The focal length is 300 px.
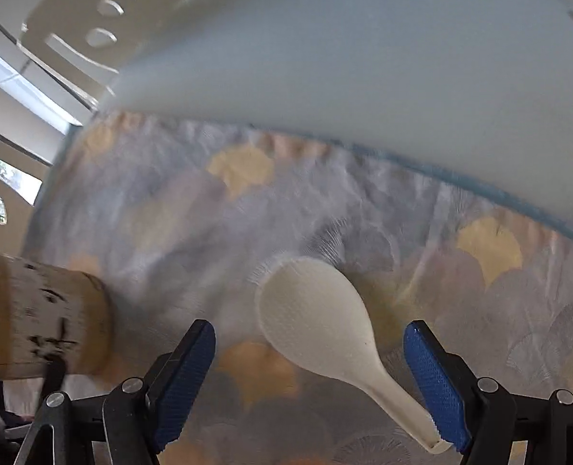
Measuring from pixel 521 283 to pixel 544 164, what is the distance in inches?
4.37

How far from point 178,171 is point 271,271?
0.388 ft

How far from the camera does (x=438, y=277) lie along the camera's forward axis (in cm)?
16.8

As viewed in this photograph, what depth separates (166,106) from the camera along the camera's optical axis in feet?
0.873

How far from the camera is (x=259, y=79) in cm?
24.9

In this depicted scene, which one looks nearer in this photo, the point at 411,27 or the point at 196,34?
the point at 411,27

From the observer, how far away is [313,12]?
0.892 ft

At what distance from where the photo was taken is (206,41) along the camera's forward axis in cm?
29.1

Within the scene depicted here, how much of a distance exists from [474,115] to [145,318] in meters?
0.315

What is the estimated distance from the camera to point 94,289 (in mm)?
207

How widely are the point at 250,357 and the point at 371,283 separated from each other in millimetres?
92

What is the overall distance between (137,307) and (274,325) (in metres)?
0.115

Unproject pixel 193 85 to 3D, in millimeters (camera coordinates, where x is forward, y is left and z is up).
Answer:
(267, 97, 151)

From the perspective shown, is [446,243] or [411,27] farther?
[411,27]

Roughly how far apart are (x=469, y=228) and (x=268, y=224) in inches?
5.42

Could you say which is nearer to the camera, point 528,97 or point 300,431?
point 300,431

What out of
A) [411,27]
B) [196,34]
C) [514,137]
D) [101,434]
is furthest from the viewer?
[196,34]

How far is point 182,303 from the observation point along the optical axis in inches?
7.93

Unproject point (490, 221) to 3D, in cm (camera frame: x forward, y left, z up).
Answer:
(16.8, -14.0, 0.9)

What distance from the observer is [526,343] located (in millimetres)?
144

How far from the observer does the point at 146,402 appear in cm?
6.4

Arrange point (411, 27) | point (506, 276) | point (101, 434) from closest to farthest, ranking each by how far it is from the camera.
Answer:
point (101, 434)
point (506, 276)
point (411, 27)

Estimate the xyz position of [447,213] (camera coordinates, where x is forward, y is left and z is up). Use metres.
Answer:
(0.176, -0.107, 0.013)
